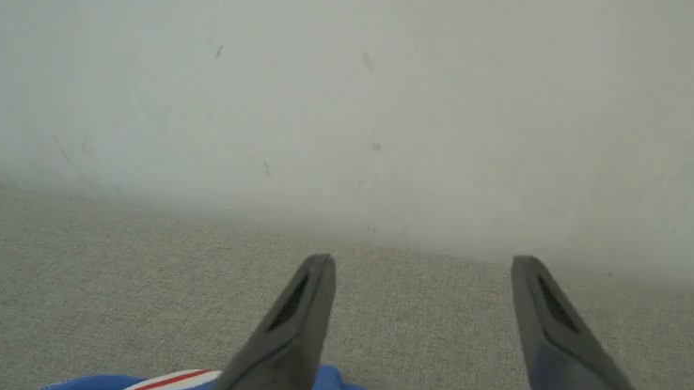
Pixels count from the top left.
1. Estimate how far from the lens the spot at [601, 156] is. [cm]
39.7
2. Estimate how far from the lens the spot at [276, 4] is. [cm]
41.9
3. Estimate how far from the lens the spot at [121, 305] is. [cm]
35.0
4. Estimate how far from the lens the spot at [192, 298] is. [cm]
35.5
